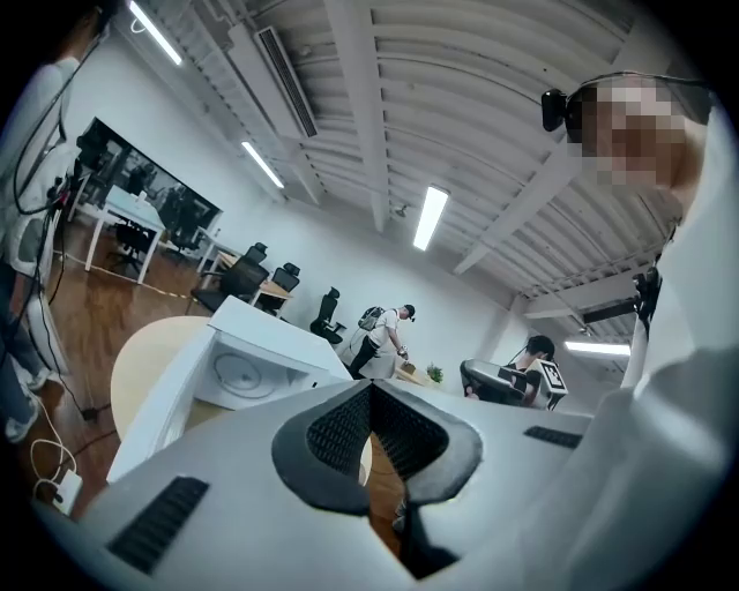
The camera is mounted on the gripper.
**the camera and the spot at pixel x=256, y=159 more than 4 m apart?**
no

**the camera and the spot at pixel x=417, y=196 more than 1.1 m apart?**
yes

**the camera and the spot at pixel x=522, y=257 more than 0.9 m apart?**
yes

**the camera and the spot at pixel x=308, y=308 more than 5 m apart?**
no

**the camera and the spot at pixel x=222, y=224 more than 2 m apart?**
yes

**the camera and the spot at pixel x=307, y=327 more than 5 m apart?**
no

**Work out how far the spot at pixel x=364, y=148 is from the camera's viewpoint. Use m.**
1.6 m

